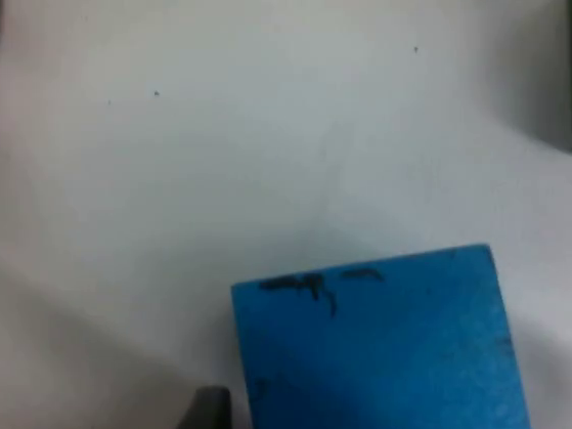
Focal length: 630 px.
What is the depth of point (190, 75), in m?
0.172
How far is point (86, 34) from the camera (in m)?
0.175
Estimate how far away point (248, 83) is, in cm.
17.1
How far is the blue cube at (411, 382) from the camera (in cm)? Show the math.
Actual size ≈ 4.8 cm
Opposite edges: (249, 408), (516, 366)
Apparent size = √((516 - 249)² + (408 - 366)²) = 270 px
Depth = focal length × actual size / apparent size = 630 × 4.8 / 270 = 11.2 cm
